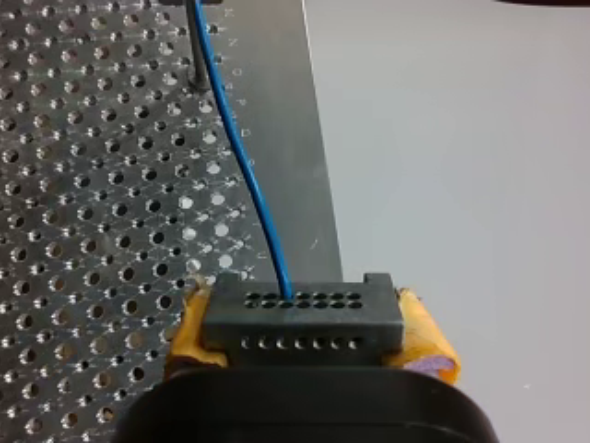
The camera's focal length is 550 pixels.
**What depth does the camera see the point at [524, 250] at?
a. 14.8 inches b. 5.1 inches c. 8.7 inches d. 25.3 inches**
a

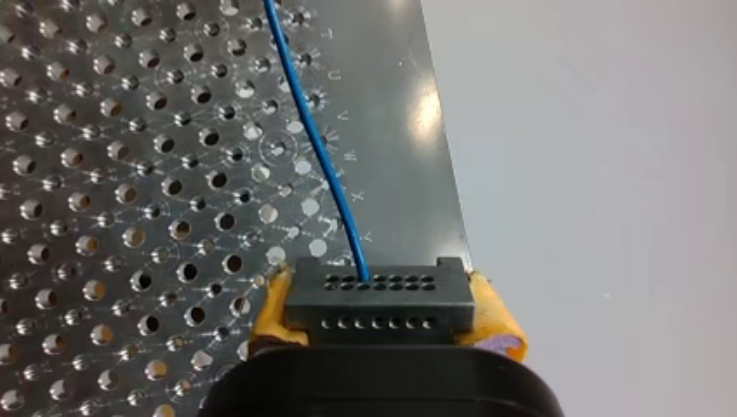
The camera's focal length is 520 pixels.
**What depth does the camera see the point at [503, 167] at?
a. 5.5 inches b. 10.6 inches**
b

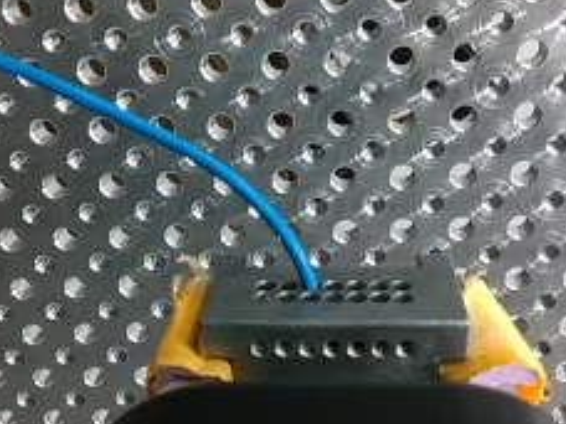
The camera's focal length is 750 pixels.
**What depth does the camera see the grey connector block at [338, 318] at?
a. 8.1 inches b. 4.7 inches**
b

